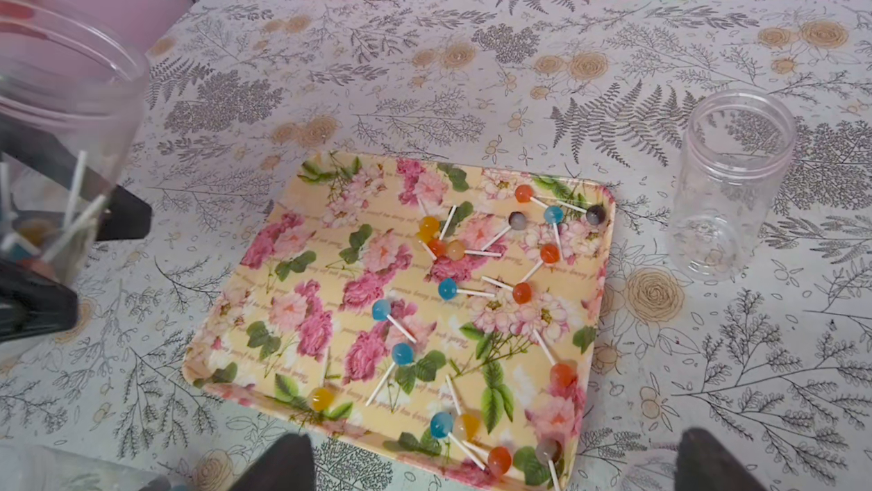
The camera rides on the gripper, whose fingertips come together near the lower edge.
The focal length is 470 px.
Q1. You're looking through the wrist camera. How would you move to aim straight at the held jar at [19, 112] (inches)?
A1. 6 inches to the left and 2 inches up to line up with the held jar at [19, 112].

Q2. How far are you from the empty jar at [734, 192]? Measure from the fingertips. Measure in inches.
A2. I estimate 8 inches.

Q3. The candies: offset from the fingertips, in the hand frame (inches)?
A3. 6 inches to the left, 0 inches up and 3 inches forward, relative to the hand.

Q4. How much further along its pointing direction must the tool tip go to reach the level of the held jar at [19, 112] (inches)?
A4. Roughly 3 inches.

